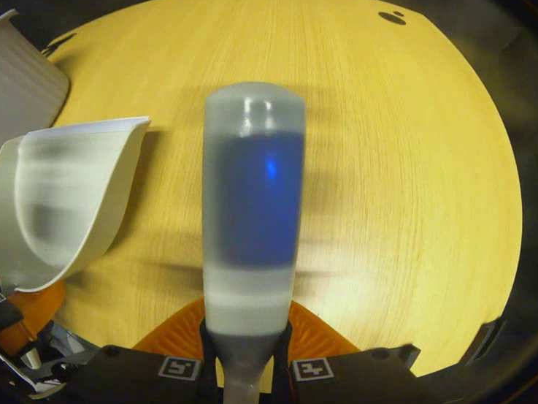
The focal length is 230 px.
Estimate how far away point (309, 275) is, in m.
0.163
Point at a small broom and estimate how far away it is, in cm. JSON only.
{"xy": [252, 189], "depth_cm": 7.4}
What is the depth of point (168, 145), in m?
0.188
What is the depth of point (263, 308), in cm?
8.2
